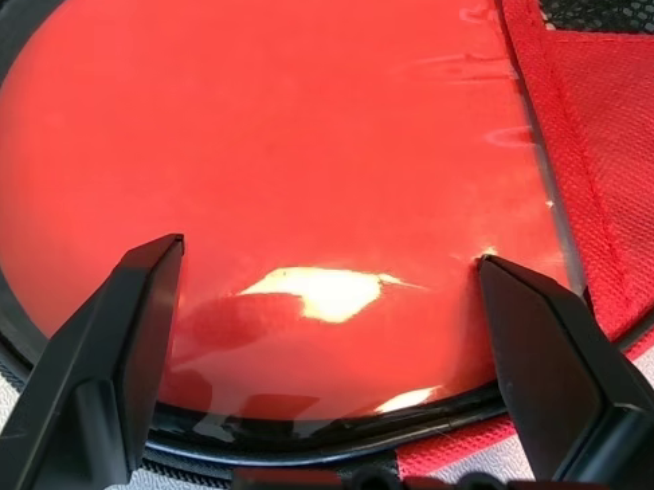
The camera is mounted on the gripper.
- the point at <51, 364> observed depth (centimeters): 7.7
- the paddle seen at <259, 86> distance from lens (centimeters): 15.2
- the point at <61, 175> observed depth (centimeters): 13.7
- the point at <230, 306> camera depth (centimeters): 12.5
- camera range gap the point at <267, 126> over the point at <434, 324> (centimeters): 2.1
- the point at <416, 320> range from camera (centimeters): 12.6
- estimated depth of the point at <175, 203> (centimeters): 13.5
